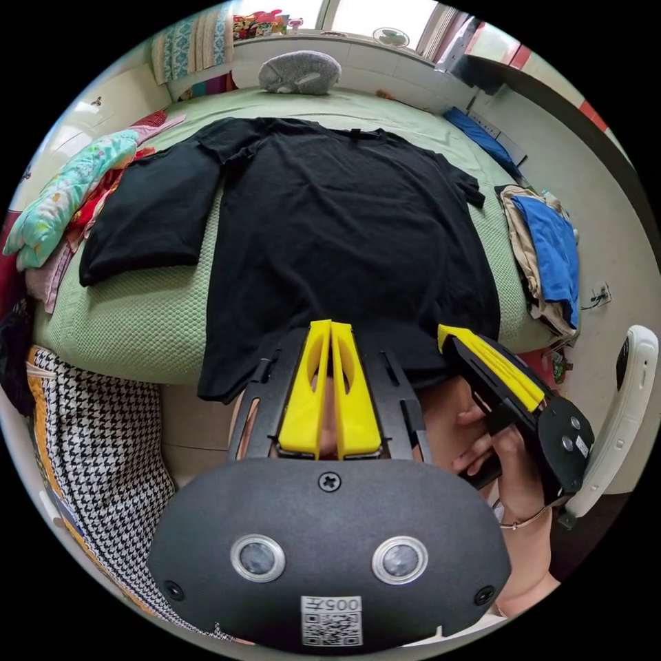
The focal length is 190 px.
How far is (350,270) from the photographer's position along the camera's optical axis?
0.856 ft

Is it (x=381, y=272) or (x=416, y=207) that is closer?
(x=381, y=272)

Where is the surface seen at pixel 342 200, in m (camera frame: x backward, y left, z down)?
(-0.292, -0.016, -0.240)

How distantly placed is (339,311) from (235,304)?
0.143 m

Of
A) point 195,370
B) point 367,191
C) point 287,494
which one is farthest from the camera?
point 367,191

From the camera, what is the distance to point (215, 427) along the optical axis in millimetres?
618

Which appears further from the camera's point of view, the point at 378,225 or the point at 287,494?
the point at 378,225

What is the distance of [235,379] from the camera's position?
21.6 cm

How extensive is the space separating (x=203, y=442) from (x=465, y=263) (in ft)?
3.245

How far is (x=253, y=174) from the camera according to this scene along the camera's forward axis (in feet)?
0.904

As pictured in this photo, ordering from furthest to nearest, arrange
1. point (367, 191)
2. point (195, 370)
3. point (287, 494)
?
point (367, 191)
point (195, 370)
point (287, 494)

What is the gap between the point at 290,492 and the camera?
4.4 cm

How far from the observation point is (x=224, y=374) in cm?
22.0

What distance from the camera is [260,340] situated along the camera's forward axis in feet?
0.787

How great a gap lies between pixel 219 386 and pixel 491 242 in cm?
59.8

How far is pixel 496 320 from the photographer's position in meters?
0.293

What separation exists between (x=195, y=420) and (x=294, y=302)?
2.356 feet

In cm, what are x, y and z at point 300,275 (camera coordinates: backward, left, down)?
(-25.1, 4.4, -8.2)

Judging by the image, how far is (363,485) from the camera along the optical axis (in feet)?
0.153

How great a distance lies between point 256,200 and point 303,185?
8.9cm

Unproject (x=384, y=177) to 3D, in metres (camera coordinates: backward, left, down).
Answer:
(-0.326, -0.111, -0.340)

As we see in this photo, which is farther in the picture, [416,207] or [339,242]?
[416,207]

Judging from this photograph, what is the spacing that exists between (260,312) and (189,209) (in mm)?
215
